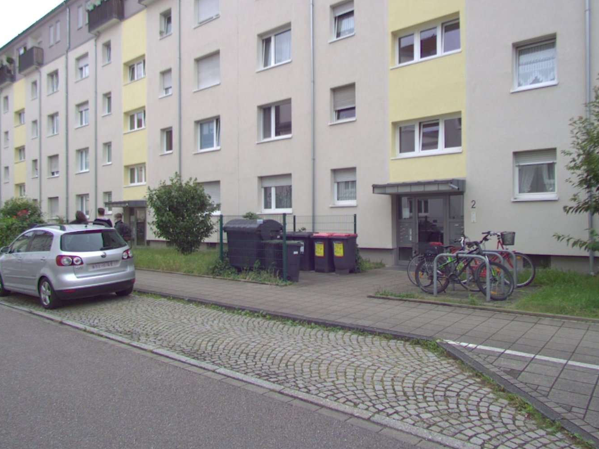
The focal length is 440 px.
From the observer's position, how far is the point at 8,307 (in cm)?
884

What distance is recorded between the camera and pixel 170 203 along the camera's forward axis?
51.3ft

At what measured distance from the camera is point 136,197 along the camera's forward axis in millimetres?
22697

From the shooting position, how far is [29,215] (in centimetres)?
2530

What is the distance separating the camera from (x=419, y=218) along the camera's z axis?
13.5m

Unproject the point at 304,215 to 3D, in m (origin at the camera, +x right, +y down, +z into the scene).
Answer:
(0.17, -0.31, 15.80)

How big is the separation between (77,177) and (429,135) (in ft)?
69.9

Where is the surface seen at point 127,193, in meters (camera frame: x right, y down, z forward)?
(-9.08, -1.61, 23.17)

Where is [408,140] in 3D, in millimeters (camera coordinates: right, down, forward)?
(3569, -2674, 14656)

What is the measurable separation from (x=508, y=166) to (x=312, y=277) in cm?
578

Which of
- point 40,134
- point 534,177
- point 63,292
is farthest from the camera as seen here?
point 40,134

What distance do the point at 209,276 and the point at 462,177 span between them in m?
7.34

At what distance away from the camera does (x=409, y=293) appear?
28.8 feet

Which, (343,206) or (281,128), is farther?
(281,128)

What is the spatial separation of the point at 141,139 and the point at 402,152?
14.0 metres

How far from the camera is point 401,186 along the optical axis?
487 inches

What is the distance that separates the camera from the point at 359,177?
1444cm

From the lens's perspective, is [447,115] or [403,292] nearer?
[403,292]

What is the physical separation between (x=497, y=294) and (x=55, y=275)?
7.98 m

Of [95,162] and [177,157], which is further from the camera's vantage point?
[95,162]

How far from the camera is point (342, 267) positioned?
38.4ft

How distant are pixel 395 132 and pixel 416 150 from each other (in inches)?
62.4

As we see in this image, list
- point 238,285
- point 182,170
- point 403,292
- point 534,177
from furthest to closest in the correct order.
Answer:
point 182,170 → point 534,177 → point 238,285 → point 403,292
